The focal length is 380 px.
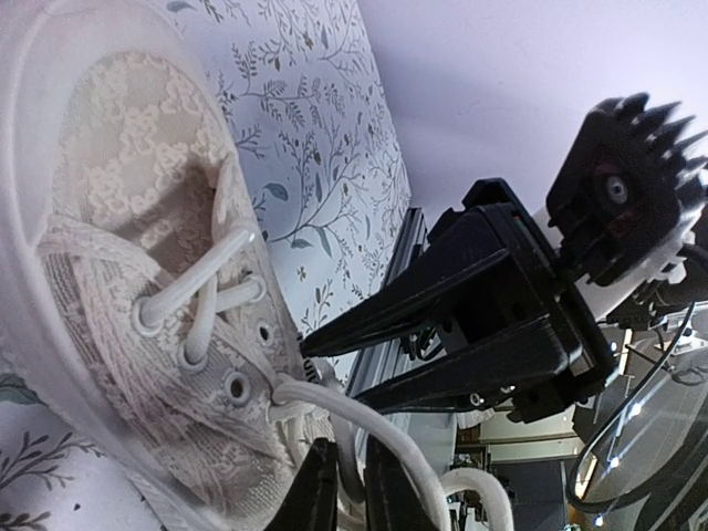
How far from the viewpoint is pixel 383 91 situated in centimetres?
54.0

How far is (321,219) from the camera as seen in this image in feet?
0.926

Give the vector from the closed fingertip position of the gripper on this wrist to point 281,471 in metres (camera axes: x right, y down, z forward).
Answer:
(-0.020, 0.008, 0.001)

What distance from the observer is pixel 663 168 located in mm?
61

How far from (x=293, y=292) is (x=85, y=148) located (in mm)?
173

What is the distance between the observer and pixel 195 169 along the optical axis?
111 mm

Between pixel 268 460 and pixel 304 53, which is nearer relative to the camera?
pixel 268 460

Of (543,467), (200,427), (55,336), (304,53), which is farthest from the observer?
(543,467)

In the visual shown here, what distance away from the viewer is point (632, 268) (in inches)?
3.25

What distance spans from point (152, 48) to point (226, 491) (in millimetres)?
114

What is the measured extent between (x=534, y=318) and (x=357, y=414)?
72mm

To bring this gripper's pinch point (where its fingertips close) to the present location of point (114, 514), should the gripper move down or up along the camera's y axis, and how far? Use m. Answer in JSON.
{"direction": "down", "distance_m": 0.036}

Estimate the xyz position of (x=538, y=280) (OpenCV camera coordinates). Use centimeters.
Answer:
(6.9, 0.7, 12.7)

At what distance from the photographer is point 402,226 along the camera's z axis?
1.860 ft

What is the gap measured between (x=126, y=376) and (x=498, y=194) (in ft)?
0.491

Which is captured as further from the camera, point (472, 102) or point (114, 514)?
point (472, 102)

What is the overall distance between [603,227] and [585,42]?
589 mm

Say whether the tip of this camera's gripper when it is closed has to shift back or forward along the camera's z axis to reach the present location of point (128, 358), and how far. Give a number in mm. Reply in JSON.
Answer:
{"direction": "back", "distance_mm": 26}

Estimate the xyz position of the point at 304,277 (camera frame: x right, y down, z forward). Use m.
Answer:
(-0.030, 0.011, 0.248)

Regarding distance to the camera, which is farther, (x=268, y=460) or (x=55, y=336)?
(x=268, y=460)

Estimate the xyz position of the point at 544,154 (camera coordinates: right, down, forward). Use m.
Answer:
(0.339, -0.185, 0.584)

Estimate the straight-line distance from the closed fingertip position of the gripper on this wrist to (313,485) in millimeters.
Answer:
26

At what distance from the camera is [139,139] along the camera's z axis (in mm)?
88

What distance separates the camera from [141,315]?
0.073 meters

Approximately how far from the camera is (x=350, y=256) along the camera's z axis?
328mm

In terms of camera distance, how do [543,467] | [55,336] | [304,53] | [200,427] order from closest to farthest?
1. [55,336]
2. [200,427]
3. [304,53]
4. [543,467]

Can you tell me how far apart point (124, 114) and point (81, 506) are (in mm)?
119
